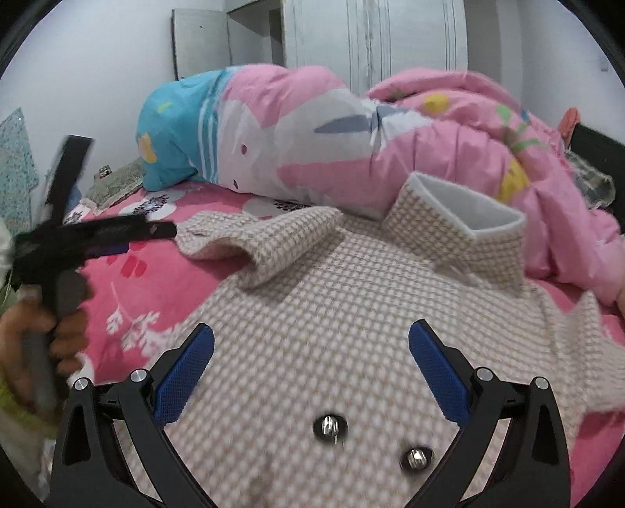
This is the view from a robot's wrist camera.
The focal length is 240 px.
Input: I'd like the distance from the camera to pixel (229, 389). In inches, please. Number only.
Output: 7.1
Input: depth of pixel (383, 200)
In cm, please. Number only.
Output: 35.1
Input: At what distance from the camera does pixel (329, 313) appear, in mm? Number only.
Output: 252
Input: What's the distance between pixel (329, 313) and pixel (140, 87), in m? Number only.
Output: 2.445
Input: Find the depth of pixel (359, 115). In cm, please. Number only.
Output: 31.5
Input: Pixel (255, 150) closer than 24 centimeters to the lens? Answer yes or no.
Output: no
